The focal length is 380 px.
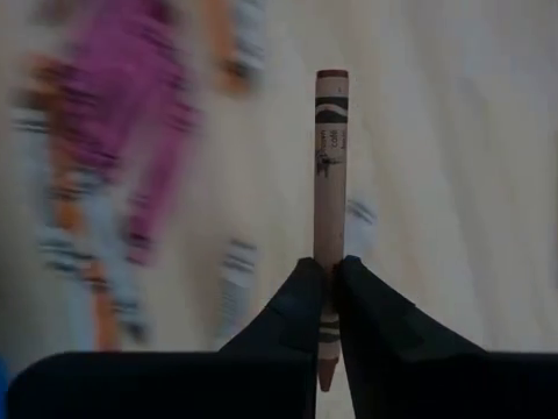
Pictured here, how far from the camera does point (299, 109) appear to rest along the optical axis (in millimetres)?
192

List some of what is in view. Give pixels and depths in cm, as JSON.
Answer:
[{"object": "brown crayon", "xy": [329, 163], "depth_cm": 9.6}]

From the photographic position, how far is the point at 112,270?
0.188m

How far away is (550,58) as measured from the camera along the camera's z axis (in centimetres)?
19.1

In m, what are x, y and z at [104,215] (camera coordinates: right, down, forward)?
(-0.086, 0.003, 0.189)

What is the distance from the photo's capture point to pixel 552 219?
188mm

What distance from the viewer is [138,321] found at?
0.188 metres

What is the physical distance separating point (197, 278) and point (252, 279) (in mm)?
28

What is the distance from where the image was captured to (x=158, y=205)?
0.187m

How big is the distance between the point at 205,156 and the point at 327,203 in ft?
0.357

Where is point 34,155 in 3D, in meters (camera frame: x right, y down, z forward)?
(-0.123, -0.027, 0.192)

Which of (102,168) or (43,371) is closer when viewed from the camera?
(43,371)

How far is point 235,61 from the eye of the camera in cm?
19.3

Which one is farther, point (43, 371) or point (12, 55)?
point (12, 55)

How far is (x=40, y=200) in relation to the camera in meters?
0.191

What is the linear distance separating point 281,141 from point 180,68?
63mm

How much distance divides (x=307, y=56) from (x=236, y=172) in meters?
0.070
